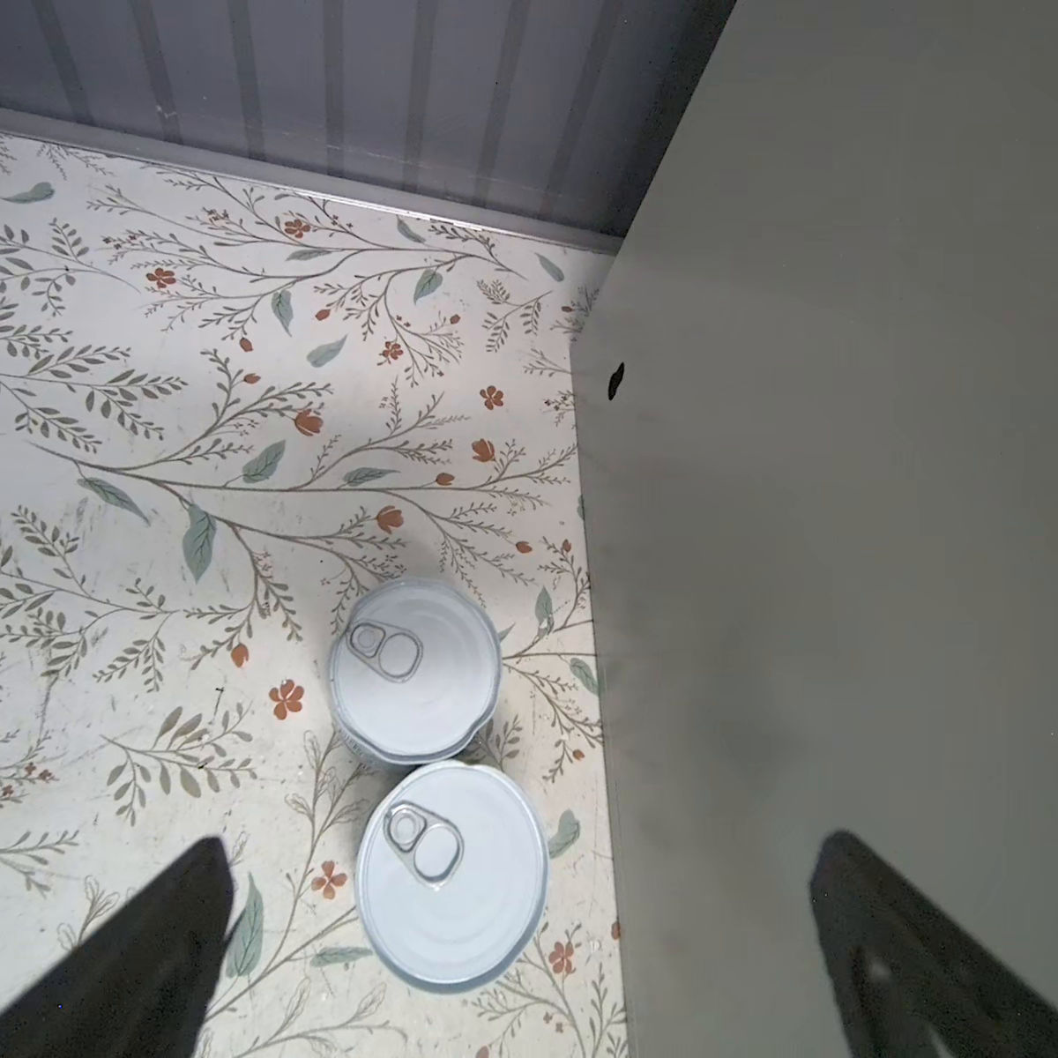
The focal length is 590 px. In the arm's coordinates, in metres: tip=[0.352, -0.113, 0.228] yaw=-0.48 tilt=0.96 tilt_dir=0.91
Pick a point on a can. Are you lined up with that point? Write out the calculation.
Can: at (454, 865)
Where the gripper would land if lowered vertically: (419, 865)
Error right in the image ≈ 0.013 m
Error up in the image ≈ 0.000 m
Image right, in the arm's axes = (cos(yaw), sin(yaw)) = (cos(-0.48), sin(-0.48)) = (0.887, -0.462)
Image up, in the arm's axes = (-sin(yaw), cos(yaw)) = (0.462, 0.887)
Move = error right * image right + error up * image up = 0.013 * (0.887, -0.462) + 0.000 * (0.462, 0.887) = (0.012, -0.006) m
New position = tip + move = (0.352, -0.113) + (0.012, -0.006) = (0.364, -0.119) m
Distance to move = sqrt(0.012^2 + (-0.006)^2) = 0.013 m
Lined up (within 0.02 m)? 0.013 < 0.02, so yes
